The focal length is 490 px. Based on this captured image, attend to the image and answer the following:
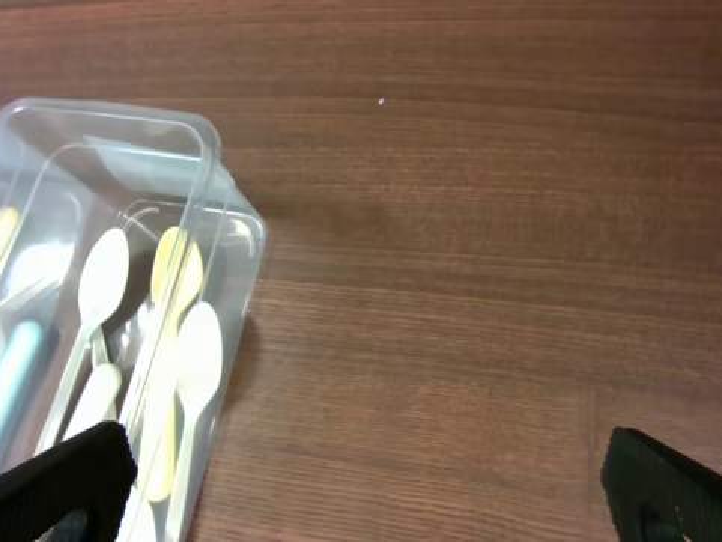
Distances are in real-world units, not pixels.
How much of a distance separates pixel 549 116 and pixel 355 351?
0.191 metres

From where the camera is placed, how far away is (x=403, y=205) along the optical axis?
0.305 meters

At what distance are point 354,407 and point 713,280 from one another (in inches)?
8.23

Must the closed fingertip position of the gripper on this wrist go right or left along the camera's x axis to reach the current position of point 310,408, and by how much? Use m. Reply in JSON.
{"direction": "left", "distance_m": 0.030}

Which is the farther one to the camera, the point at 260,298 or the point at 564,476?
the point at 260,298

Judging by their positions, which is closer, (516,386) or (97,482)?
(97,482)

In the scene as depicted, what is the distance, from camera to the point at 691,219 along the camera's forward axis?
0.894ft

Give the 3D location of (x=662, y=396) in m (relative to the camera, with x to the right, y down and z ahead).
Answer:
(0.156, 0.065, 0.250)

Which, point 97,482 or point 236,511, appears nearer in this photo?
point 97,482

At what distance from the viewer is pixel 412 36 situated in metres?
0.342

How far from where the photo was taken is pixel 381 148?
1.049 ft

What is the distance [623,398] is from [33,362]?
0.352 m

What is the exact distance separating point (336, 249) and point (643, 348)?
0.595ft

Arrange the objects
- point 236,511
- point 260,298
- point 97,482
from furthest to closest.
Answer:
point 260,298 → point 236,511 → point 97,482

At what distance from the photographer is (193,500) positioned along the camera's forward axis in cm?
27.2

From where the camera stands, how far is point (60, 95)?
383 mm

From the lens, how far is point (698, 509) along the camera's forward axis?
2.69 inches

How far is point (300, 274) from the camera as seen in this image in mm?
304

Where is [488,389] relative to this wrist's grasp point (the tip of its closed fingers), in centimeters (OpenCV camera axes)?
(6.8, 3.0, 17.1)

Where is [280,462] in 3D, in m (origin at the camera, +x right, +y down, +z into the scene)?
(-0.045, 0.107, 0.273)

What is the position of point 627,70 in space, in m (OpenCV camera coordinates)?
(0.170, -0.128, 0.306)

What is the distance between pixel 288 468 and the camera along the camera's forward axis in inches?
10.70

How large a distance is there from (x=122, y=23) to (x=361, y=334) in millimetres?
325

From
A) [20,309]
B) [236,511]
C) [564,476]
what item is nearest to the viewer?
[564,476]

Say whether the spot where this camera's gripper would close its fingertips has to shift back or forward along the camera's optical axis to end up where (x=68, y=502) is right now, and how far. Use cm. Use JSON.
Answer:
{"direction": "back", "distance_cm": 1.8}

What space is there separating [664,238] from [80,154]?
1.113 feet

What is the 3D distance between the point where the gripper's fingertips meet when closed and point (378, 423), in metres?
0.183
